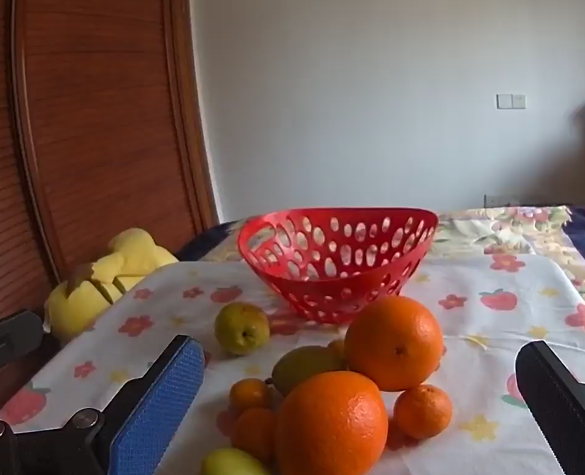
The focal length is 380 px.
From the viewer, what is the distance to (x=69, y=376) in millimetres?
396

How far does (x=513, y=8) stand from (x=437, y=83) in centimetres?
66.3

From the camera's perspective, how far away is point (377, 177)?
7.332ft

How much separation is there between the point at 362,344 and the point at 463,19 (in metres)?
2.104

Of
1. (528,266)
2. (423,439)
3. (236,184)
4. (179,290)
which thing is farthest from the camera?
(236,184)

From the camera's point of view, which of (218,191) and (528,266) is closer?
(528,266)

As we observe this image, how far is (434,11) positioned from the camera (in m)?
1.732

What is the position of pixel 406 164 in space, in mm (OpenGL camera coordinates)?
(668, 436, -2139)

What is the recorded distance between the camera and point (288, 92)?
221.4cm

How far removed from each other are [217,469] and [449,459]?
169 mm

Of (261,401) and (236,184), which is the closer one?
(261,401)

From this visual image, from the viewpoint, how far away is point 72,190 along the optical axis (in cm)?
94.6

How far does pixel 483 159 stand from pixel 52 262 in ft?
6.974

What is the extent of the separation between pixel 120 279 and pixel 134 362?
460mm

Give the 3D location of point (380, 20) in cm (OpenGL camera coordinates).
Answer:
(45.6, 123.8, -185.7)

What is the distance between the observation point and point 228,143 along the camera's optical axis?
2482mm

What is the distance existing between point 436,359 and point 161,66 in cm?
138.8

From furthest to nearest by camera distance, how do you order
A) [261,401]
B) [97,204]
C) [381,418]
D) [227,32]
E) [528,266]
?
[227,32] > [97,204] > [528,266] > [261,401] > [381,418]

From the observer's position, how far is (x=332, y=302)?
0.389 m

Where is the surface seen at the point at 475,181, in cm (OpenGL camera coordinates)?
(107.2, 33.3, -202.5)

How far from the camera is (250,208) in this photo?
261.7 centimetres

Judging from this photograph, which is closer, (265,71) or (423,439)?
(423,439)

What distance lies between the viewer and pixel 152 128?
1265mm
